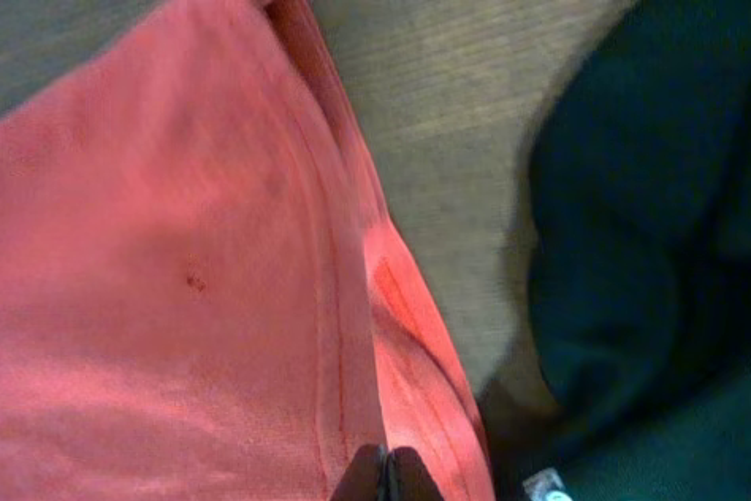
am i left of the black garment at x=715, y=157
yes
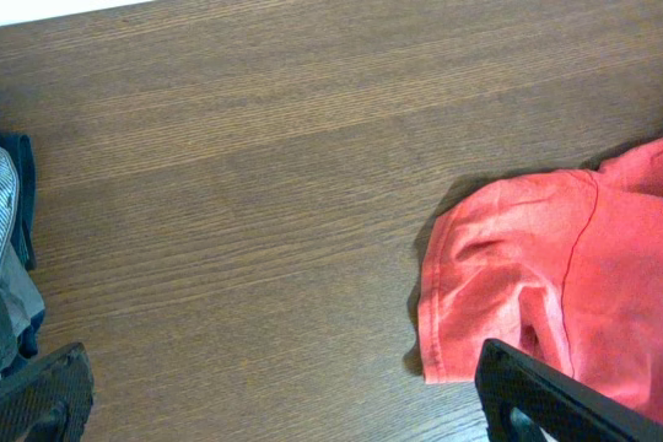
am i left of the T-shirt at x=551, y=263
yes
